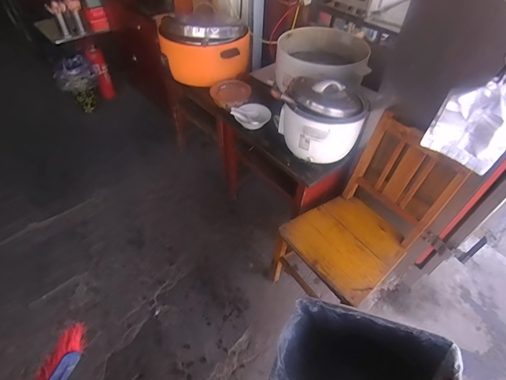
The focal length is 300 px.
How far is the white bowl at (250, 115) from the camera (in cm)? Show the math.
Opposite edges: (229, 113), (271, 113)
Actual size ≈ 19.6 cm
Size in the image = 271 - 229 = 42 px
Depth = focal length · actual size / size in the image = 300 · 19.6 / 42 = 140.0 cm
